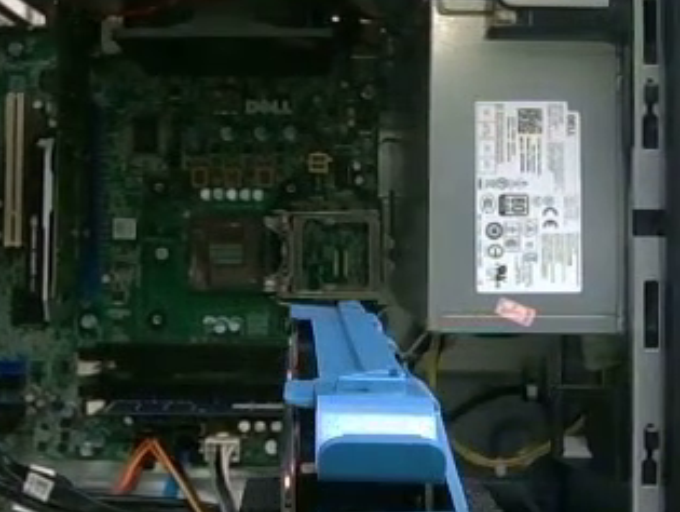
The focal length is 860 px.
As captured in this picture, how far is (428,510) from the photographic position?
12.5 centimetres

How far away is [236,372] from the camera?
48.1 centimetres

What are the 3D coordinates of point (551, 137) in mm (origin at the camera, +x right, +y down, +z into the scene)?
(85, -48, 347)

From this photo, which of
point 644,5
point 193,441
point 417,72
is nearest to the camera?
point 644,5

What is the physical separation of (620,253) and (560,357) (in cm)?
16.6

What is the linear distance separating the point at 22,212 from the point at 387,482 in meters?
0.39

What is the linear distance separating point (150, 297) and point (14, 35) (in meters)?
0.17

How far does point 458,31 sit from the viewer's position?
34.4 cm

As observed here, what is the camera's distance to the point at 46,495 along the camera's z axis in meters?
0.42

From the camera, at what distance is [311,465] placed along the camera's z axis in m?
0.13

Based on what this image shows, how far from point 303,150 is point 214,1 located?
0.15 m

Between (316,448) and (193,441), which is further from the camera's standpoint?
(193,441)

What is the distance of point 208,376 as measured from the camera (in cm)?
47.9

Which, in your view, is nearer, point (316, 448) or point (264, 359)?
point (316, 448)

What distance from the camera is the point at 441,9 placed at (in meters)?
0.34

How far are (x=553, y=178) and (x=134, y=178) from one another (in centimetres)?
24.2

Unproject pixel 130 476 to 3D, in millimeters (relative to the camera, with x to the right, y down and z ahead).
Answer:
(-109, 114, 448)

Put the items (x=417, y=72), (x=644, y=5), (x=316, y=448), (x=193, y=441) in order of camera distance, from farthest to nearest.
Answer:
(x=193, y=441) > (x=417, y=72) > (x=644, y=5) > (x=316, y=448)

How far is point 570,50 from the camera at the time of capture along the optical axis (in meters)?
0.35

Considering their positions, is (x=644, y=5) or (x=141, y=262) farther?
(x=141, y=262)

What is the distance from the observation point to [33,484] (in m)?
0.42

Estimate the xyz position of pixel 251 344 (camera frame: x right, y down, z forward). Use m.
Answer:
(-0.050, 0.049, 0.483)

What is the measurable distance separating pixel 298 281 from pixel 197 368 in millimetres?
74
